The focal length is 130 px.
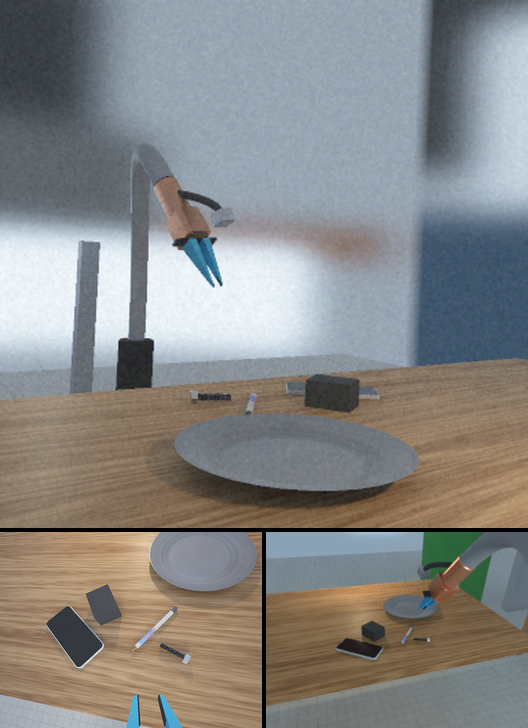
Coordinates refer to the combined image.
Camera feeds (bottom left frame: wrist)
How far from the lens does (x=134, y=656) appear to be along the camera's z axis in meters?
0.28

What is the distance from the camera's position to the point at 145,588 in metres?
0.34

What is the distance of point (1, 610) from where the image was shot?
0.38 metres

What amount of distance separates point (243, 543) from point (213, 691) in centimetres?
37.4

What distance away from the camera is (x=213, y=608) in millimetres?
296

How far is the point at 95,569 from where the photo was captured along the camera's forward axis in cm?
38.7

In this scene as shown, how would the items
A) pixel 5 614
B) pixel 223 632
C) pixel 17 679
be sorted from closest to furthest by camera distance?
pixel 223 632
pixel 17 679
pixel 5 614

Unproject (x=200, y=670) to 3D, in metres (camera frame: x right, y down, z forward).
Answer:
(0.136, 0.080, 0.254)

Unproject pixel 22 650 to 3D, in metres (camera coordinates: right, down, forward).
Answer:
(-0.269, 0.051, 0.321)

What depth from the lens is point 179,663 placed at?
0.865 feet

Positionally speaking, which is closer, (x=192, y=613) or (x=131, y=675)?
(x=131, y=675)

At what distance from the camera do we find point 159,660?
0.887 ft

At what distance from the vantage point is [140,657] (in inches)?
10.92

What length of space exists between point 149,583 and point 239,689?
11.65 inches

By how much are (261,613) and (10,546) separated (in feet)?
2.67

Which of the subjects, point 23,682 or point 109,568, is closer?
point 23,682

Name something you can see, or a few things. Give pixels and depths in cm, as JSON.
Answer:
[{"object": "block", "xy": [103, 605], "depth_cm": 28.7}, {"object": "plate", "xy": [203, 559], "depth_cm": 34.5}, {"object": "pencil", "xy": [154, 628], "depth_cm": 28.7}, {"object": "bolt", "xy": [177, 653], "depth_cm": 25.7}, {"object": "phone", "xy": [75, 636], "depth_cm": 30.6}]

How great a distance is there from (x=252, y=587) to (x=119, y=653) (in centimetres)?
34.5
